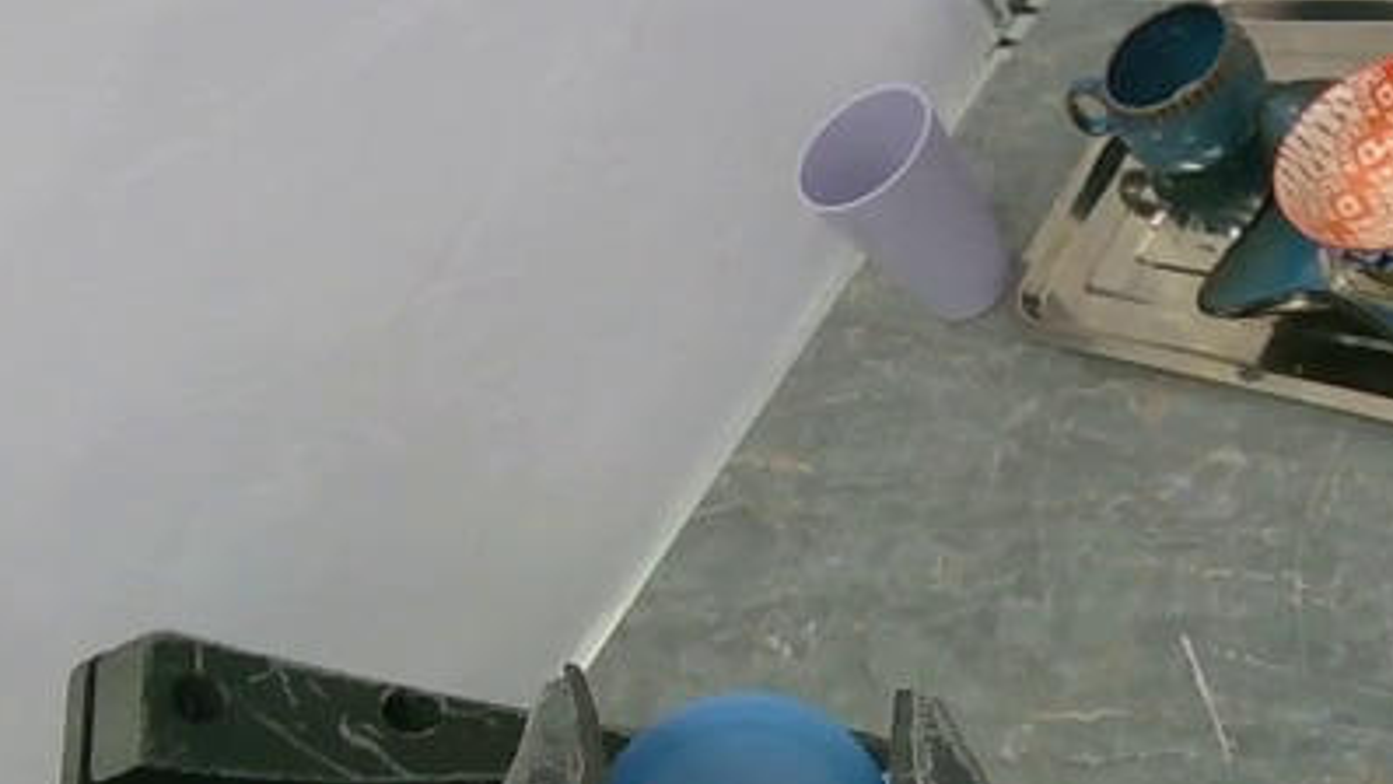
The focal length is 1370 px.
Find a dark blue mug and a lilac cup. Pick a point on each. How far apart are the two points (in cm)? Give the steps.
Dark blue mug: at (1174, 92), depth ~ 77.3 cm
Lilac cup: at (887, 180), depth ~ 79.0 cm
Offset in the image plane ~ 16.8 cm
Depth offset = 79.0 - 77.3 = 1.7 cm
Total distance = sqrt(offset in the image plane**2 + depth offset**2) = sqrt(16.8**2 + 1.7**2) = 16.9 cm
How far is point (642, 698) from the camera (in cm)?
83.0
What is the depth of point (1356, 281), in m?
0.659
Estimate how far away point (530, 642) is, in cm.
92.3
